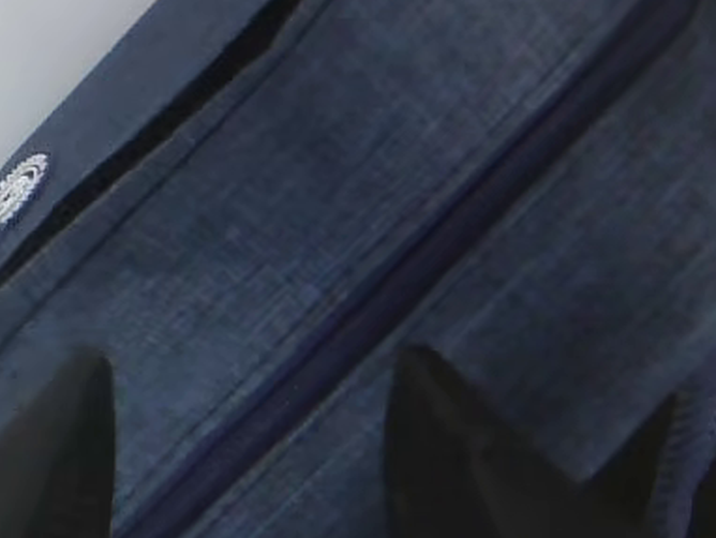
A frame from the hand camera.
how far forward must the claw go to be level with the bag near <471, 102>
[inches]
2.3
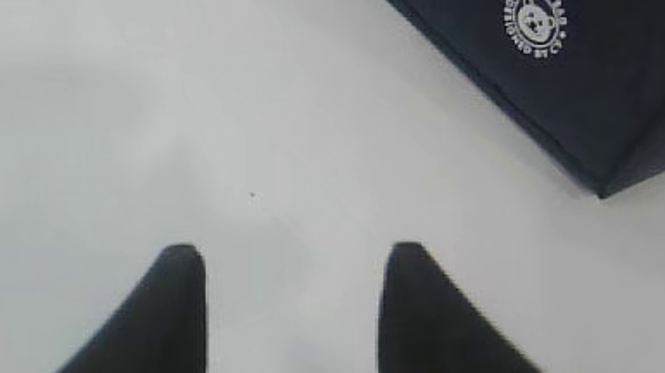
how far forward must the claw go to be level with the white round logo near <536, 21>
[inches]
10.1
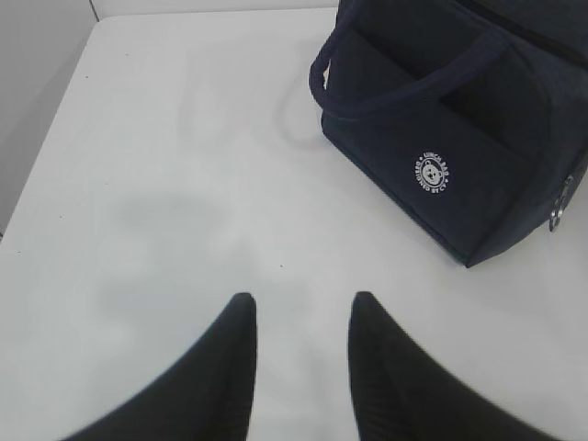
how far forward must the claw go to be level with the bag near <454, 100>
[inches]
8.9
